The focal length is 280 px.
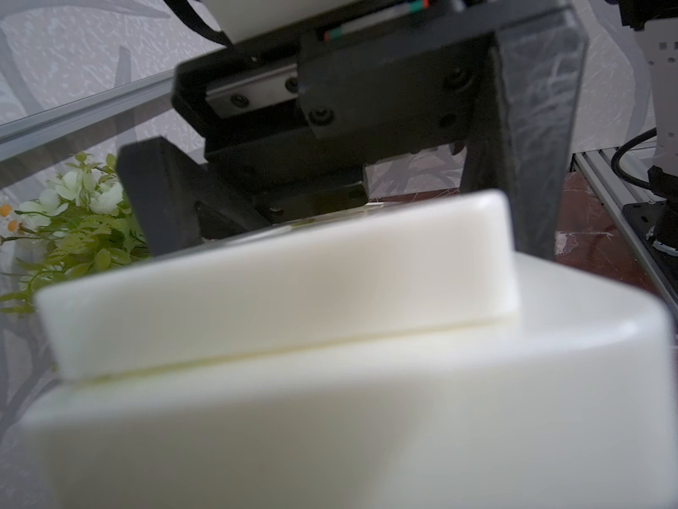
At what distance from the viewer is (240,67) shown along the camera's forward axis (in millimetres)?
90

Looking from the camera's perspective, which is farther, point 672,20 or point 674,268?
point 674,268

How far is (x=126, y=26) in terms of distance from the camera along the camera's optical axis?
19.22 inches

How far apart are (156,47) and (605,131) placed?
91.8cm

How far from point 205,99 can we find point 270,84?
26 mm

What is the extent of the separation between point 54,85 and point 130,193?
51.1 centimetres

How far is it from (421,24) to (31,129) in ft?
1.64

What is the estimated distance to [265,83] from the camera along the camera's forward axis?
3.44 inches

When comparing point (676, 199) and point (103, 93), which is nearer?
point (676, 199)

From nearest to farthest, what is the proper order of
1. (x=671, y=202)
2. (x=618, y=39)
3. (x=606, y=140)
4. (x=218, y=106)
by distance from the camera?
(x=218, y=106)
(x=671, y=202)
(x=618, y=39)
(x=606, y=140)

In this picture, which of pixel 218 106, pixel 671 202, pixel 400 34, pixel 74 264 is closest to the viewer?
pixel 400 34

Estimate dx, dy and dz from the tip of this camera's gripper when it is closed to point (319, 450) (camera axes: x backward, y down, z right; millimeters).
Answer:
(61, -28, -6)

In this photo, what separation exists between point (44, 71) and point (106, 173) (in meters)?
0.19

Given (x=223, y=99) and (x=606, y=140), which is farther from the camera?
(x=606, y=140)

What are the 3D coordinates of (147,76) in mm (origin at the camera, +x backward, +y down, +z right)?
(-519, -297, -340)

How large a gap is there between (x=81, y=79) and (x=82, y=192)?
0.23 m

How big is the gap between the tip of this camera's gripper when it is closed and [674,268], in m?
0.53

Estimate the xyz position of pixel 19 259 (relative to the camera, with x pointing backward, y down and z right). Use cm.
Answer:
(-37.2, 0.6, -39.9)

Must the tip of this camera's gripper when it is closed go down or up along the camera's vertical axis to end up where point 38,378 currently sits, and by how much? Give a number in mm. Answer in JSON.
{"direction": "down", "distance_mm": 99}

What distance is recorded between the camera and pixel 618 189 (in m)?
0.51

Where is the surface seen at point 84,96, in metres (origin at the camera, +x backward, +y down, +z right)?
(-0.440, -0.221, -0.379)

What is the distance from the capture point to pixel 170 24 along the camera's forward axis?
553mm

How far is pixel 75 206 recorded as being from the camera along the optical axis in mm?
324

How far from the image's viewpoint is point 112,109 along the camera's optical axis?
17.13 inches

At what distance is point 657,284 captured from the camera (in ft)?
1.21

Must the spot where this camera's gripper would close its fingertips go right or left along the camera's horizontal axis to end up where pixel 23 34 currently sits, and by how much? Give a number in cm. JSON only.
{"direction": "left", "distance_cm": 41.7}

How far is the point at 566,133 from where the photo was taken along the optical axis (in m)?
0.06
